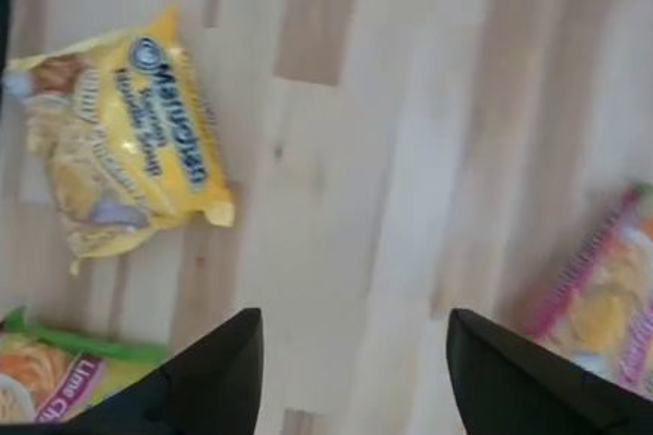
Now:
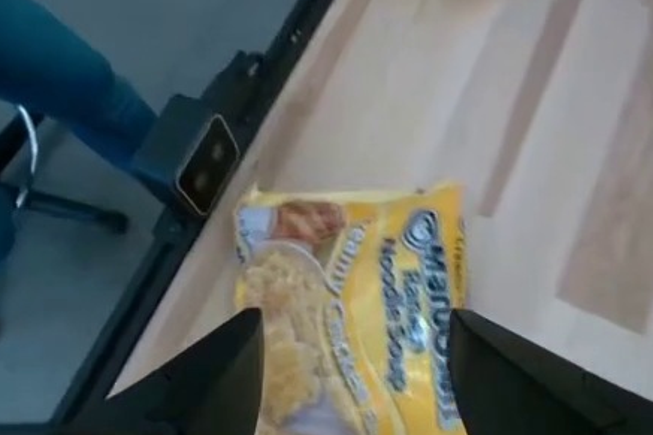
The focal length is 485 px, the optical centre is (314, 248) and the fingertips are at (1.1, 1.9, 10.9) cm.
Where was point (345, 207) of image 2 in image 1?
[88, 53]
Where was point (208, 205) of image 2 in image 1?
out of view
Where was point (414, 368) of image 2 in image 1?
[163, 157]
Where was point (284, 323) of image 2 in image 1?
[61, 153]
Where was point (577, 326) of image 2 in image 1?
[291, 95]
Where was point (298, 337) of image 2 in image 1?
[74, 159]
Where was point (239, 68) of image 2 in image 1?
out of view
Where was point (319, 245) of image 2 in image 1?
[67, 90]
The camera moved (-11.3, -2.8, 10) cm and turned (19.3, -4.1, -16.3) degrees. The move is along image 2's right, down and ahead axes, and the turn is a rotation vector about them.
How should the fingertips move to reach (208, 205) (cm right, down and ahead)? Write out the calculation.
In image 1: out of view, so can't triangulate
Estimated depth: about 26.8 cm
Right of the camera = (x - centre x) * depth / focal length = (208 - 314) * 26.8 / 485 = -5.9 cm
Down from the camera = (y - centre y) * depth / focal length = (205 - 248) * 26.8 / 485 = -2.4 cm
From the fingertips = (right, down, depth) - fingertips = (-5.9, -2.4, 26.8) - (1.1, 1.9, 10.9) = (-7.0, -4.3, 15.9) cm
Is that point where the fingertips would close? no
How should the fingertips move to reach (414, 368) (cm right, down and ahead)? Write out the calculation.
In image 1: (163, 157)
Lens distortion: small
Corrected for the turn = (163, 157) rotated by (-19.3, 4.1, 16.3) degrees = (210, 287)
Disparity in x = 210 - 414 = -204 px
Pixels from centre = 210 - 314 = -104 px
Depth = (focal length * move right - pixels from centre * move ahead) / disparity = (485 * (-11.3) - (-104) * 10) / (-204) = (-5480.5 - (-1040)) / (-204) = -4440.5 / (-204) = 21.8 cm
Right of the camera = (x - centre x) * depth / focal length = (414 - 314) * 21.8 / 485 = 4.5 cm
Down from the camera = (y - centre y) * depth / focal length = (368 - 248) * 21.8 / 485 = 5.4 cm
From the fingertips = (right, down, depth) - fingertips = (4.5, 5.4, 21.8) - (1.1, 1.9, 10.9) = (3.4, 3.5, 10.9) cm
Is that point where the fingertips would close? no
